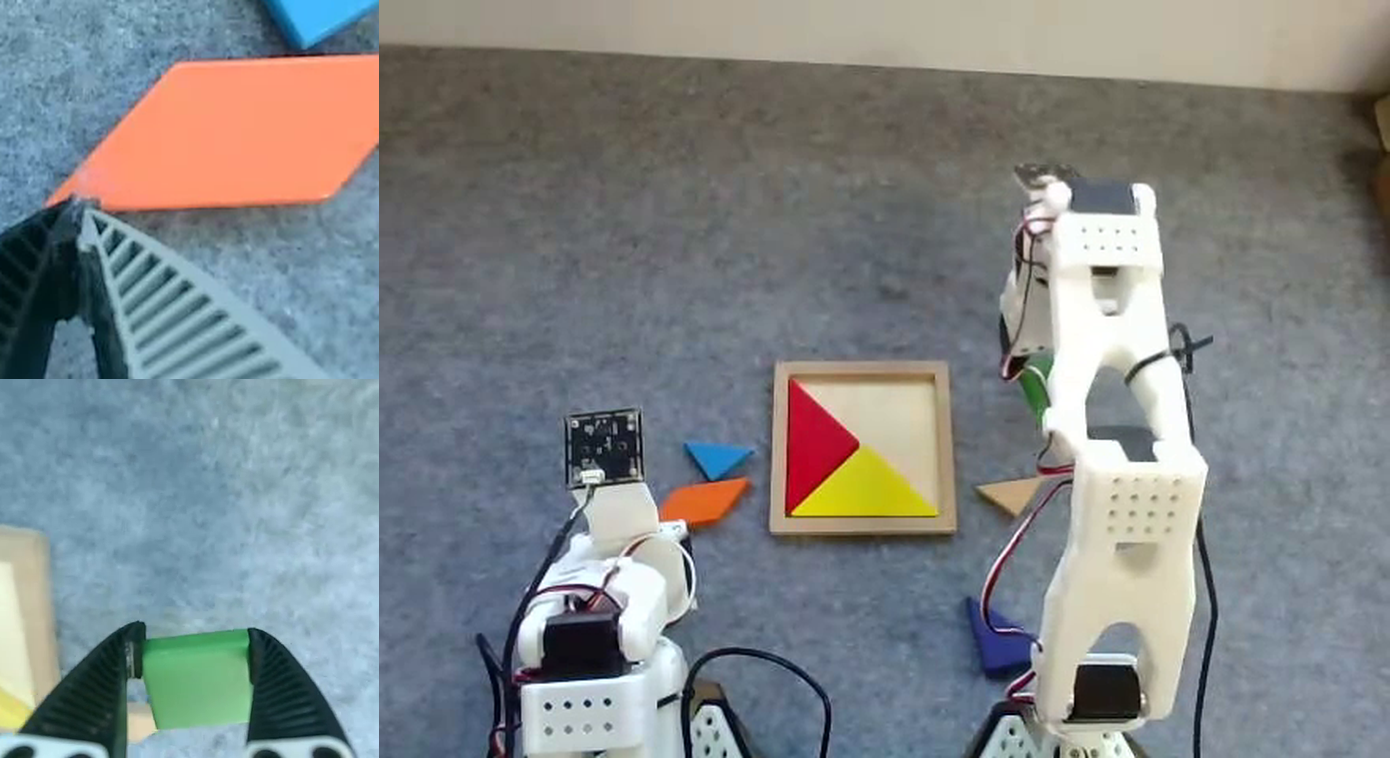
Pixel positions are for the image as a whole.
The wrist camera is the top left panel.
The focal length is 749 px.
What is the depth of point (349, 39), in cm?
13.8
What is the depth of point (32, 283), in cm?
10.6
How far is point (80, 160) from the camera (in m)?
0.136
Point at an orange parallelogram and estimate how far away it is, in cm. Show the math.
Location: (260, 133)
Edge pixels: (245, 58), (251, 204)
Size in pixels = √((251 − 245)² + (204 − 58)²) = 146 px
Actual size ≈ 2.5 cm
Distance from the camera = focal length × actual size / size in pixels = 749 × 2.5 / 146 = 12.8 cm
